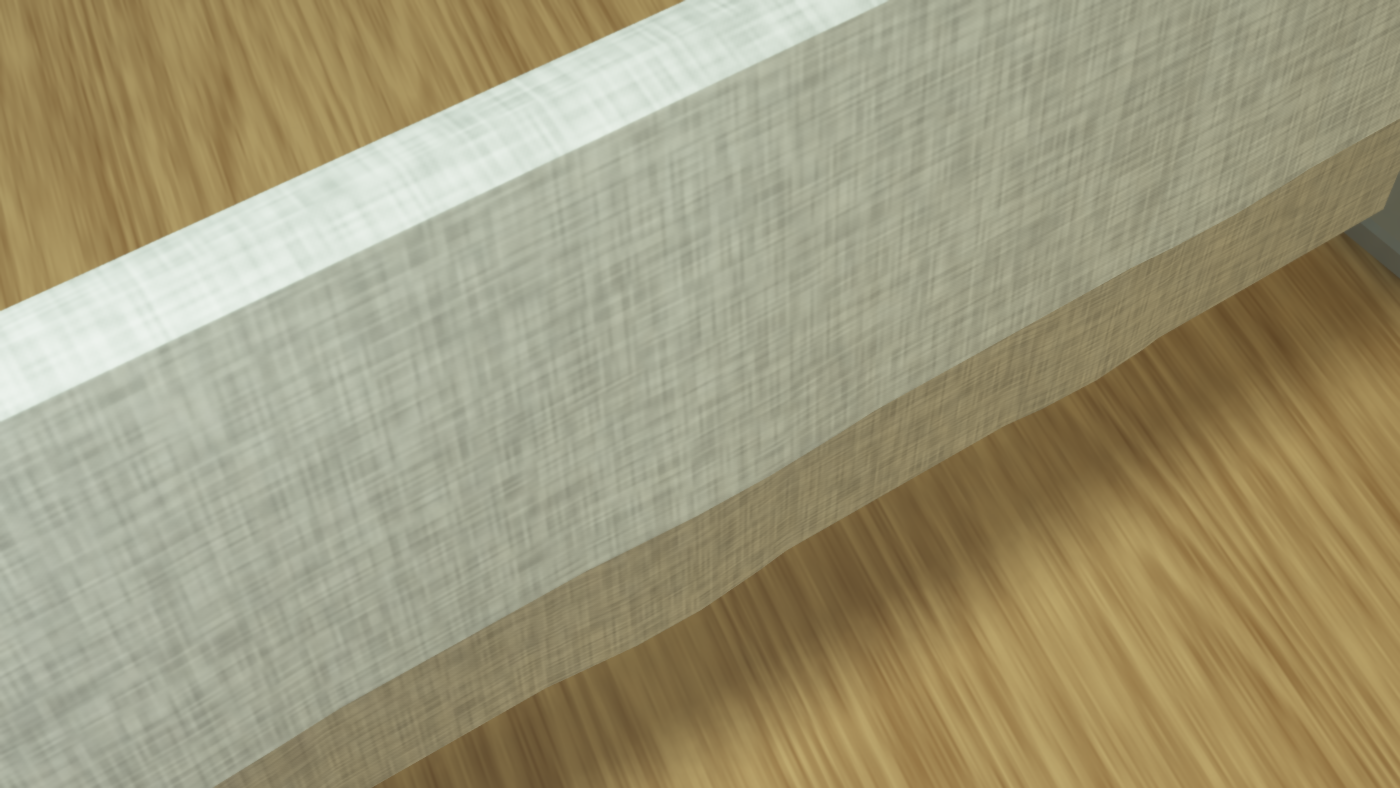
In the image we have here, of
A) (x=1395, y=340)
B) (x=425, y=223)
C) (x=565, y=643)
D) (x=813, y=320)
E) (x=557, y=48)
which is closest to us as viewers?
(x=425, y=223)

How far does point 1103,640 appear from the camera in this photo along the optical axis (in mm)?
511

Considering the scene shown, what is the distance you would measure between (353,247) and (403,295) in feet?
0.04

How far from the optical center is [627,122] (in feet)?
0.90

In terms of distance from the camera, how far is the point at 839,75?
0.29 metres

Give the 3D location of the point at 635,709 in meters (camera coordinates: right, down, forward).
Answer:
(-0.017, 0.082, 0.500)

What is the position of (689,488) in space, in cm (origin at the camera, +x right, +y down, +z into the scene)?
(-0.2, 1.7, 34.3)

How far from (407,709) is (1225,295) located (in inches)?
9.10

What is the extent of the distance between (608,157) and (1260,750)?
293 millimetres

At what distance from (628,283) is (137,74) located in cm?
41.1

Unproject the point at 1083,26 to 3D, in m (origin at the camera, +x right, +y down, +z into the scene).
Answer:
(0.064, -0.062, 0.322)

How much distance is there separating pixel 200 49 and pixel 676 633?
28.7cm

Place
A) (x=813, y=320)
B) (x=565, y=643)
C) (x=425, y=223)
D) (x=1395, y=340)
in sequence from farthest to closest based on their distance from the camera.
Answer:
(x=1395, y=340) > (x=565, y=643) > (x=813, y=320) > (x=425, y=223)

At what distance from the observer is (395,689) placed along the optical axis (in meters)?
0.38

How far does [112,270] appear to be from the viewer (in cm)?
25.7

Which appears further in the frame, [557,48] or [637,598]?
[557,48]

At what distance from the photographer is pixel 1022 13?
31.0 centimetres

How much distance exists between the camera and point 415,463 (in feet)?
0.97

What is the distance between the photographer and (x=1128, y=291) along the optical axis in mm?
448

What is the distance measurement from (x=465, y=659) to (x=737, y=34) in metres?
0.16

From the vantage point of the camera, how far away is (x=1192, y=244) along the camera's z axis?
0.45 meters

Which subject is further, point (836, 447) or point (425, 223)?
point (836, 447)
